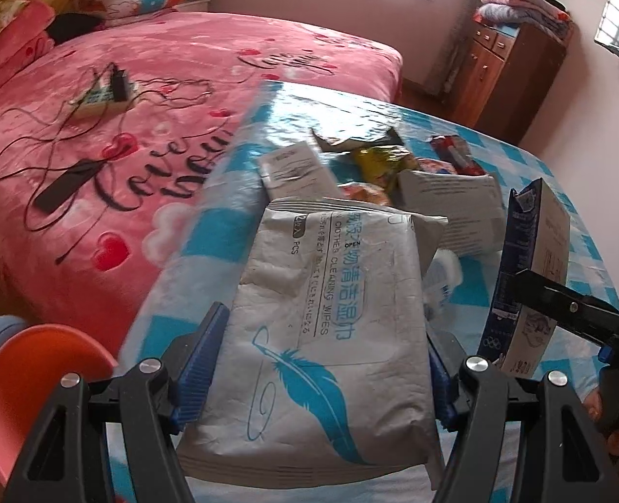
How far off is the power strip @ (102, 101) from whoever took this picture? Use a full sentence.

The picture puts the power strip @ (102, 101) at a depth of 502 mm.

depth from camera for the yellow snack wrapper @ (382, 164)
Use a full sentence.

From the viewpoint of this photo, the yellow snack wrapper @ (382, 164) is 307 mm away.

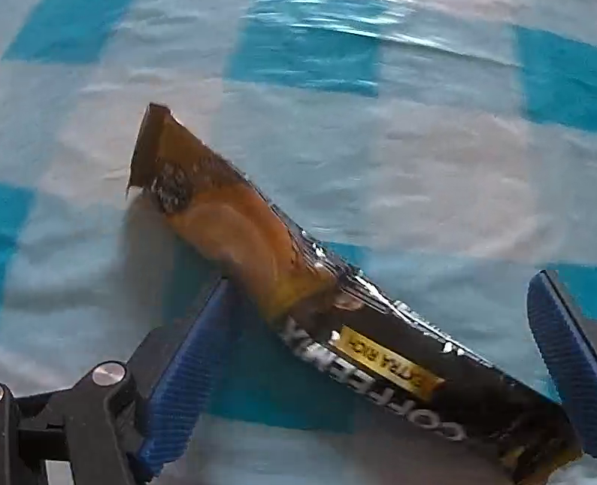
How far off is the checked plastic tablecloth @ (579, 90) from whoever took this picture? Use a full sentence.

The picture puts the checked plastic tablecloth @ (579, 90) at a depth of 161 mm.

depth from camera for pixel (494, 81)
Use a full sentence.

From the viewpoint of this photo, pixel (494, 81) is 163 mm away.

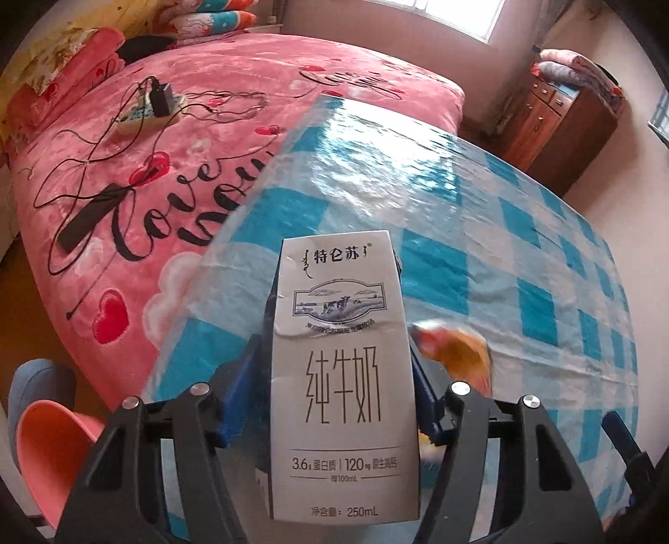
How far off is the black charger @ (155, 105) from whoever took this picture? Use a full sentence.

The picture puts the black charger @ (155, 105) at a depth of 343 mm.

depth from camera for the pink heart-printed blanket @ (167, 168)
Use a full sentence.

From the viewpoint of this photo, the pink heart-printed blanket @ (167, 168) is 324 mm away.

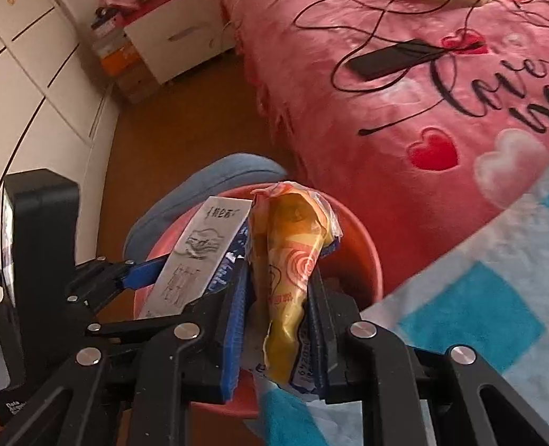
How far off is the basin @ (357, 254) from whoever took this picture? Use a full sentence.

The picture puts the basin @ (357, 254) at a depth of 261 mm.

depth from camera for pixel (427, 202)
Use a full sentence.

From the viewpoint of this photo, pixel (427, 202) is 264 mm away.

